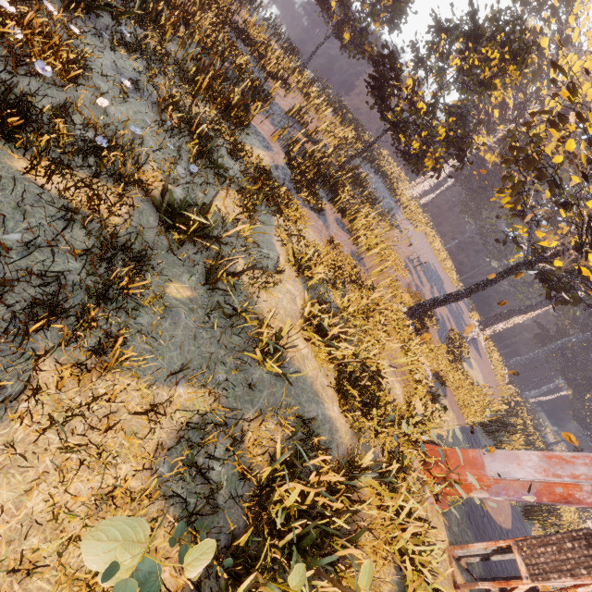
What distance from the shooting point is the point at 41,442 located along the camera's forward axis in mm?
3490

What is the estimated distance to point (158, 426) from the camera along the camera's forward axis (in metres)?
4.41

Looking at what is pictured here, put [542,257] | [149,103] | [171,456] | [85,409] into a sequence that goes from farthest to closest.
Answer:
[542,257] → [149,103] → [171,456] → [85,409]

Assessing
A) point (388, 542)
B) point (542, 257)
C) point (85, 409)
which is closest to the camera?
point (85, 409)

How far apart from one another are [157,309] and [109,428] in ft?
6.98

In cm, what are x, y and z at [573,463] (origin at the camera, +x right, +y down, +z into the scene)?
(904, 548, 966)

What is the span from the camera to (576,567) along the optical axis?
7.71 m

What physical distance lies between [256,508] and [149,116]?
9823mm

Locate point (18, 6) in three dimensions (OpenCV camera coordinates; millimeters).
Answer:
(-5862, -6115, 6242)

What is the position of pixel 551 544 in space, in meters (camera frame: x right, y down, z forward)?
(7.18, 6.97, 8.31)

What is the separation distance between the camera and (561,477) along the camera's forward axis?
944 cm

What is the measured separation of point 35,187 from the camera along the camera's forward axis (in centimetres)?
500

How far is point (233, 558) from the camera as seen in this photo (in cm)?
411

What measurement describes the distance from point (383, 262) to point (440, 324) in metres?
8.62

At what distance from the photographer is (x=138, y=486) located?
3814 mm

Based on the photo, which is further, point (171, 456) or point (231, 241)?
point (231, 241)

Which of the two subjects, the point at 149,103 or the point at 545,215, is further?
the point at 545,215

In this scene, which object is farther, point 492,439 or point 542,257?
point 492,439

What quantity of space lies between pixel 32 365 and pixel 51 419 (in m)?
0.82

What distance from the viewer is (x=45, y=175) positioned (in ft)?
16.7

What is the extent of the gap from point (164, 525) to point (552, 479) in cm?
1188

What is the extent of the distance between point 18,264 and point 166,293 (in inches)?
85.1

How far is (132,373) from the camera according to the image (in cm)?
445
